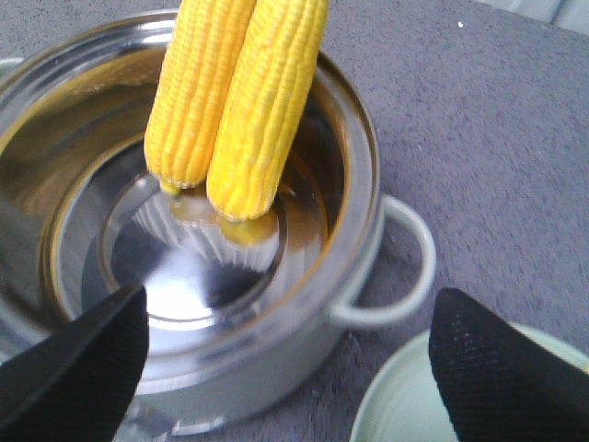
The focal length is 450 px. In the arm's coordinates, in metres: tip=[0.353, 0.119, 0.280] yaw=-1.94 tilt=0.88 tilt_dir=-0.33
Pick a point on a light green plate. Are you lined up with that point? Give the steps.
Light green plate: at (401, 407)
Going straight down, the gripper lands at: (299, 405)
Gap right in the image ≈ 0.067 m
Gap up in the image ≈ -0.001 m
Image right, in the arm's axes = (cos(yaw), sin(yaw)) = (cos(-1.94), sin(-1.94)) = (-0.361, -0.933)
Image up, in the arm's axes = (-sin(yaw), cos(yaw)) = (0.933, -0.361)
Move = gap right × image right + gap up × image up = 0.067 × (-0.361, -0.933) + (-0.001) × (0.933, -0.361) = (-0.025, -0.062) m
New position = tip + move = (0.353, 0.119) + (-0.025, -0.062) = (0.328, 0.057) m
Length of the move = √((-0.025)² + (-0.062)²) = 0.067 m
Lined up (within 0.02 m)? 0.067 ≥ 0.02, so no
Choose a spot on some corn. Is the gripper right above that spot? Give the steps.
Corn: at (277, 63)
Going straight down, the gripper lands at: (299, 405)
Gap right in the image ≈ -0.013 m
Gap up in the image ≈ 0.160 m
Image right, in the arm's axes = (cos(yaw), sin(yaw)) = (cos(-1.94), sin(-1.94)) = (-0.361, -0.933)
Image up, in the arm's axes = (-sin(yaw), cos(yaw)) = (0.933, -0.361)
Move = gap right × image right + gap up × image up = -0.013 × (-0.361, -0.933) + 0.160 × (0.933, -0.361) = (0.154, -0.046) m
New position = tip + move = (0.353, 0.119) + (0.154, -0.046) = (0.507, 0.073) m
Length of the move = √(0.154² + (-0.046)²) = 0.161 m
Lined up (within 0.02 m)? 0.161 ≥ 0.02, so no
